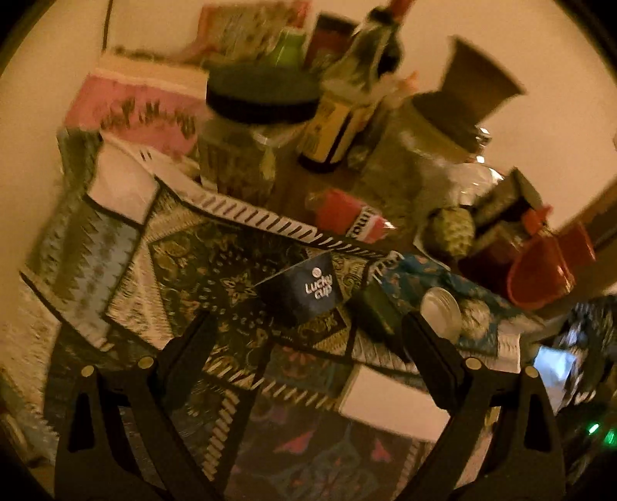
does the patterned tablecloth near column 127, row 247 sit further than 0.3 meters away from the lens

no

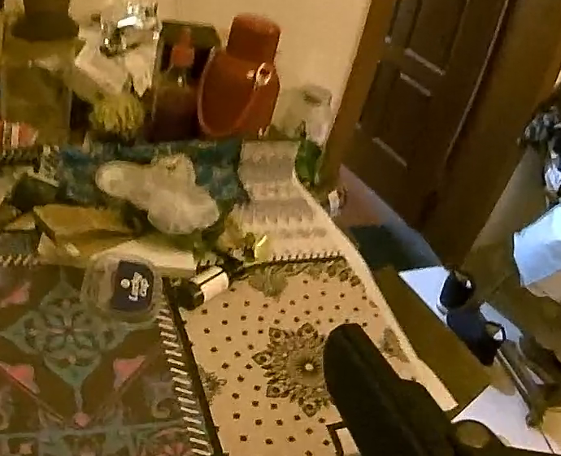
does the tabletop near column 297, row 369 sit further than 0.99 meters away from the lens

no

